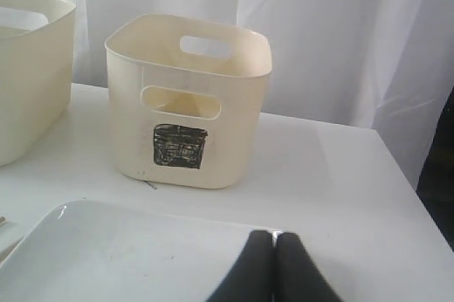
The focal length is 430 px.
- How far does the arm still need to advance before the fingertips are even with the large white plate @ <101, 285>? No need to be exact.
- 20 centimeters
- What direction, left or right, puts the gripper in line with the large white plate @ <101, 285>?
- left
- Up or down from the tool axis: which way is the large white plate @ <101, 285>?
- down
